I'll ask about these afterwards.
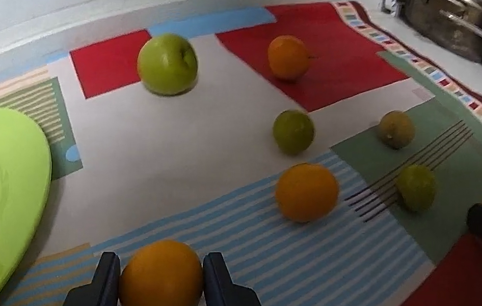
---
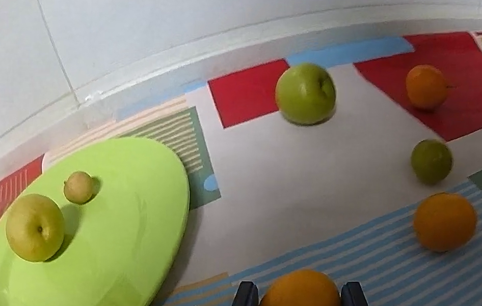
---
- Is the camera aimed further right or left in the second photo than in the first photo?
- Left.
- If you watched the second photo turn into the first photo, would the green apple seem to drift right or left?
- Left.
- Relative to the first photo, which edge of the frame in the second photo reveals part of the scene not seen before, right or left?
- Left.
